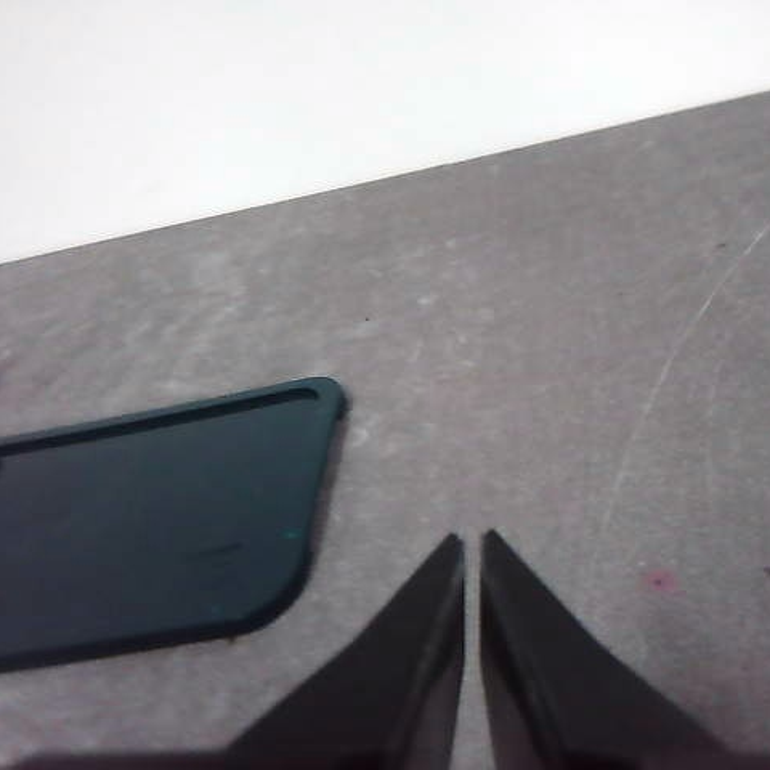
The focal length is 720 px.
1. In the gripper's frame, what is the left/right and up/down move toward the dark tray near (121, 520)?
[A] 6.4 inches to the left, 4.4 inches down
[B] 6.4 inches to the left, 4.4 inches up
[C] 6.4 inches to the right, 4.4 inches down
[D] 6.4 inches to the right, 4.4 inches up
[A] 6.4 inches to the left, 4.4 inches down
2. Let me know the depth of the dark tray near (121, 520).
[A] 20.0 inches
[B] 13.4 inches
[B] 13.4 inches
